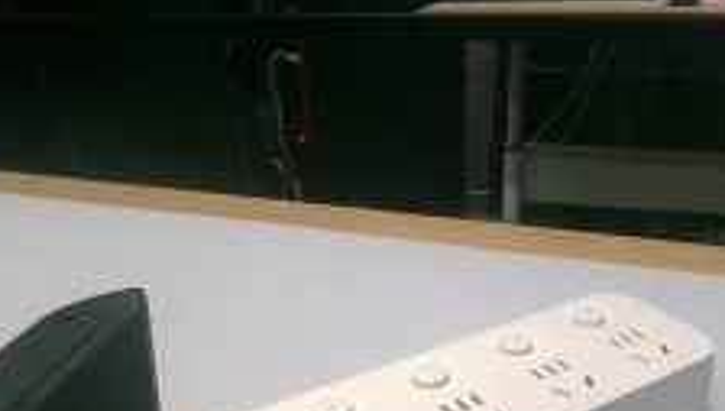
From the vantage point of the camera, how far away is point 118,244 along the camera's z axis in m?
0.50

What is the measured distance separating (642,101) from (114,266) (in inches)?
77.97

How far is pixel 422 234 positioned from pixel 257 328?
20.1cm

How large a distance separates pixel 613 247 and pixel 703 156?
4.717 feet

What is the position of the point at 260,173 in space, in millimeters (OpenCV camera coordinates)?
(-286, -88, 2028)

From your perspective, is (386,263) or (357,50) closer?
(386,263)

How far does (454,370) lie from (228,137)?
1.58 m

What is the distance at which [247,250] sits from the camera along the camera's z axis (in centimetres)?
48.4

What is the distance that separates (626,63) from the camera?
2.12 meters

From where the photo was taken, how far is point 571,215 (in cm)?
218.1

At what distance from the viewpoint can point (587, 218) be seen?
219.1 centimetres

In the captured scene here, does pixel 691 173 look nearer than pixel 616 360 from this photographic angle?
No

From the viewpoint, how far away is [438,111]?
2.24m

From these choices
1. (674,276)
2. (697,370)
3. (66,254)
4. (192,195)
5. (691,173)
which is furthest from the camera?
(691,173)

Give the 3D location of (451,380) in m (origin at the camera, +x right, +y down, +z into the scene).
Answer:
(0.035, 0.068, 0.268)

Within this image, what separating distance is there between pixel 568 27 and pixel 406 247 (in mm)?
766

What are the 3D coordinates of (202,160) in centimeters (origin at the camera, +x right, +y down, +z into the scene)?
(-39.0, -10.8, 176.3)

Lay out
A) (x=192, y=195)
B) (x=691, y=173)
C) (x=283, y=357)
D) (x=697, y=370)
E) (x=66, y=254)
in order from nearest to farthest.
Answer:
(x=697, y=370)
(x=283, y=357)
(x=66, y=254)
(x=192, y=195)
(x=691, y=173)

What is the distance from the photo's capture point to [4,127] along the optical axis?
1.43m

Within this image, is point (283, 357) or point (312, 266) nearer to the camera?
point (283, 357)

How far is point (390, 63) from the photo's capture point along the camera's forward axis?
7.399 ft

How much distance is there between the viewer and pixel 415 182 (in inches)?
92.28

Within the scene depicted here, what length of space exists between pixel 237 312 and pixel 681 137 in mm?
2025
